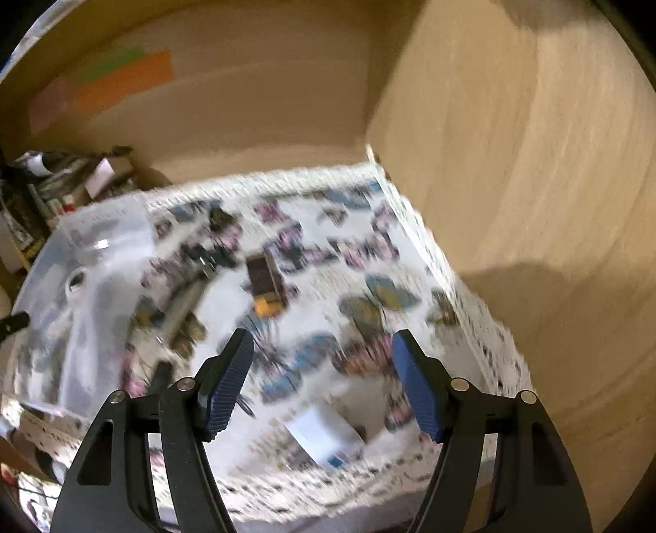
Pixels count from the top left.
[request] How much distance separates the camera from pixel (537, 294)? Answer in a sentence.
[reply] Looking through the camera, pixel (537, 294) is about 11.8 centimeters away.
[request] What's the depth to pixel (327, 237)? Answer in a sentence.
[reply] From the lens, pixel (327, 237) is about 29.1 centimeters away.
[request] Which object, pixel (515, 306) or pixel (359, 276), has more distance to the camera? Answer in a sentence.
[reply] As for pixel (515, 306) and pixel (359, 276), the farther away is pixel (359, 276).
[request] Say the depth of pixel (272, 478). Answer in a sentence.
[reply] The range from the camera to pixel (272, 478) is 12.4 centimeters.
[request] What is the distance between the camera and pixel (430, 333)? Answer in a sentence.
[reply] In this image, the depth of pixel (430, 333) is roughly 19.7 centimeters.
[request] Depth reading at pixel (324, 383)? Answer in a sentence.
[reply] The depth of pixel (324, 383) is 17.4 centimeters.
